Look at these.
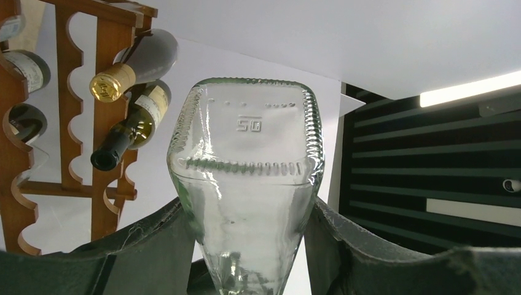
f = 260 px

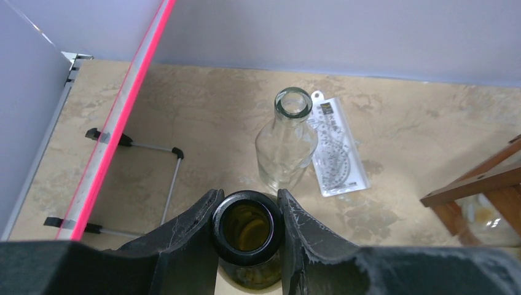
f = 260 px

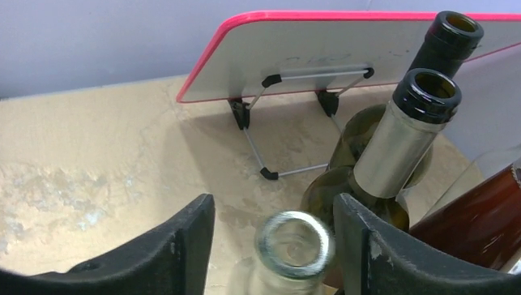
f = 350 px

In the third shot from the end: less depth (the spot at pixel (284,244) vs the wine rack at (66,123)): the spot at pixel (284,244)
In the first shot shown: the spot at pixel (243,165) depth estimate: 8.4 centimeters
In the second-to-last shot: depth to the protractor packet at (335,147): 46.0 centimeters
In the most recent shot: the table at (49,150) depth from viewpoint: 46.2 centimeters
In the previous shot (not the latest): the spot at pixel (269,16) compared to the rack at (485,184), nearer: the rack at (485,184)
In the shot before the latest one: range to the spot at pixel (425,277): 3.1 centimeters
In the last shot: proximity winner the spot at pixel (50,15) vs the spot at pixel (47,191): the spot at pixel (47,191)
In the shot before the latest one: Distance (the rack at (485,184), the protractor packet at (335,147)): 21.1 centimeters
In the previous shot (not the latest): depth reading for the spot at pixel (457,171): 44.5 centimeters
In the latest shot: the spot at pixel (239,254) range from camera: 39.6 centimeters
